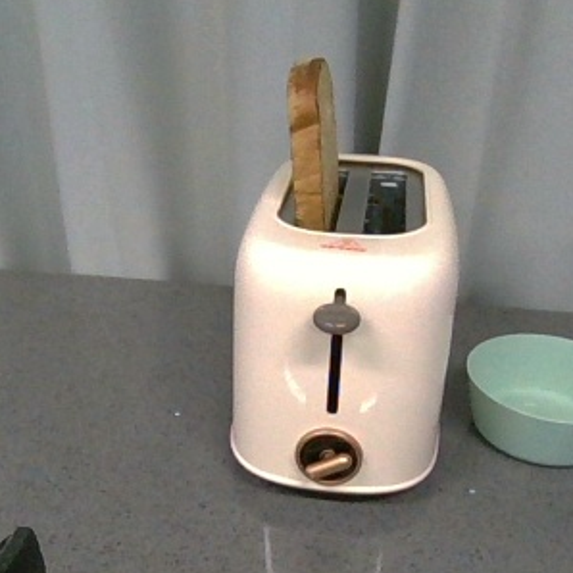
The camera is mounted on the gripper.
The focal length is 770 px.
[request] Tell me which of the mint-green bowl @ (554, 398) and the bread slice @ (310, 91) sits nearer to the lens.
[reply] The bread slice
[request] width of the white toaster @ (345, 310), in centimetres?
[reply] 12.1 centimetres
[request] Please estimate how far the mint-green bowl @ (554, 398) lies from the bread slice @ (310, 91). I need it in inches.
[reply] 11.8 inches
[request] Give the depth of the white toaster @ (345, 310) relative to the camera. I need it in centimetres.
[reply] 38.9 centimetres
